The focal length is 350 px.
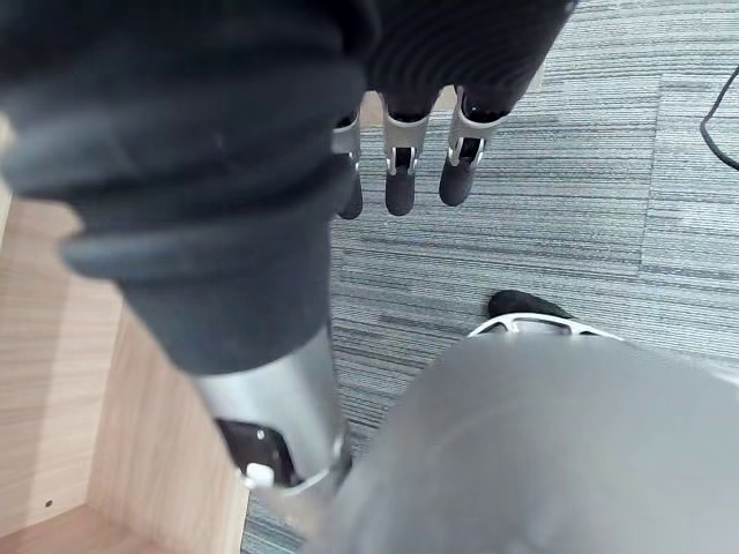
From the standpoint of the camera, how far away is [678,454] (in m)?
0.09

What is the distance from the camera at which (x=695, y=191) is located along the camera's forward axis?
500mm

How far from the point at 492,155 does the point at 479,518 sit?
0.64m

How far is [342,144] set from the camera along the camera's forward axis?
11.5 centimetres

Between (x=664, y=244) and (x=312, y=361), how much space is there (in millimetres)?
640

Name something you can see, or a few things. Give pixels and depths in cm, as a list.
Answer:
- carpet (554, 140): 57.5 cm

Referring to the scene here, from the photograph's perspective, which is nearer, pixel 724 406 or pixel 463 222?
pixel 724 406

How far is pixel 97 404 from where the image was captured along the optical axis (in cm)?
73.2

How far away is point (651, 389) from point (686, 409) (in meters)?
0.01

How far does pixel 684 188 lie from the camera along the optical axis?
0.51m

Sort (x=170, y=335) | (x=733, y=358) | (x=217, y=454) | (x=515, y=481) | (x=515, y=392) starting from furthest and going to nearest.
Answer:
(x=217, y=454) → (x=733, y=358) → (x=515, y=392) → (x=515, y=481) → (x=170, y=335)

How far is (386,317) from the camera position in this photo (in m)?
0.65

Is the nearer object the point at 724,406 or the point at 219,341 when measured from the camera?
the point at 219,341

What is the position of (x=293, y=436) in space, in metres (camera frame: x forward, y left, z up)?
(0.073, 0.014, -0.031)

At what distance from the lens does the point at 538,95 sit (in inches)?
23.25

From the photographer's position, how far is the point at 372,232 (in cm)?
67.6

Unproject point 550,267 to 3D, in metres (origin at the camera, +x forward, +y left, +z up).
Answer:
(0.560, -0.305, 0.037)
